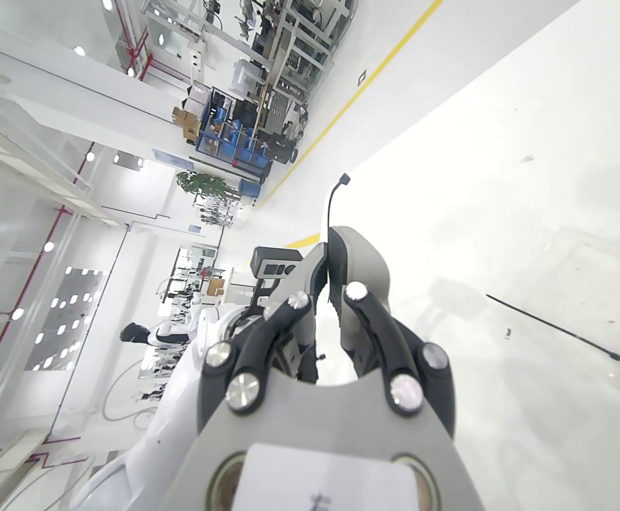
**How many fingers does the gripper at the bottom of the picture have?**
The gripper has two fingers.

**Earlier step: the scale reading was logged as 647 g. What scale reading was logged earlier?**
647 g

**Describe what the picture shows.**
A grey and black robot gripper reaches over a white surface with thin black items on it, in a bright room with carts, equipment and a green plant in the background.

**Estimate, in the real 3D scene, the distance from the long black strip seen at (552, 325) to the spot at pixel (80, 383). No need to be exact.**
About 789 cm apart.

